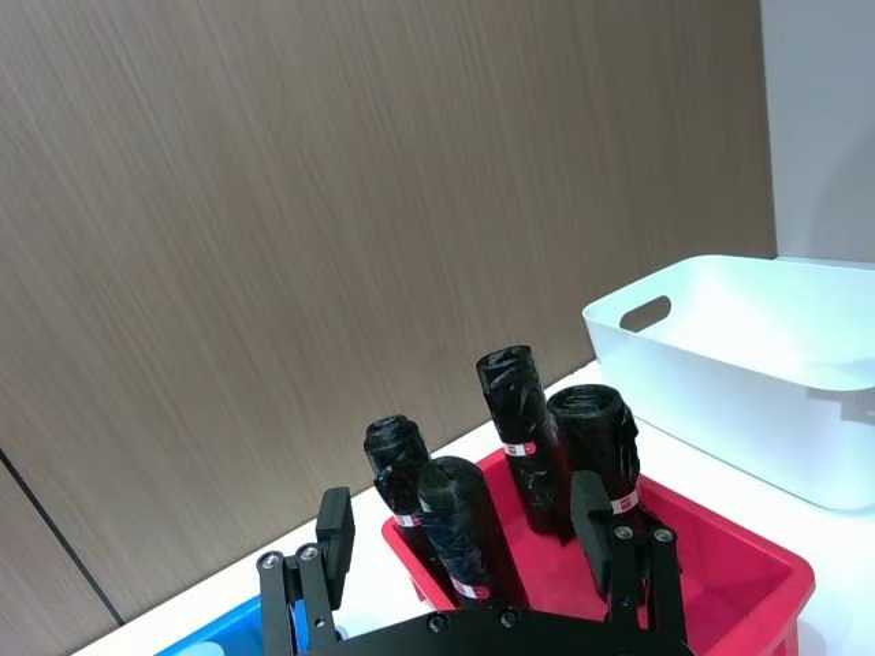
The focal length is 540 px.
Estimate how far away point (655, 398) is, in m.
0.527
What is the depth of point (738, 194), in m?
0.795
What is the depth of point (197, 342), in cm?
50.3
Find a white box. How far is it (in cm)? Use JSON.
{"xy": [755, 372], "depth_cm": 39.1}
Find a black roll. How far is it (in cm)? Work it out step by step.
Location: (460, 518)
Edges: (436, 548), (501, 525)
Span in the image = √((501 − 436)² + (548 − 525)²) = 69 px
True span ≈ 4.1 cm
Distance from the camera = focal length × true span ÷ span in the image = 540 × 4.1 ÷ 69 = 32.1 cm
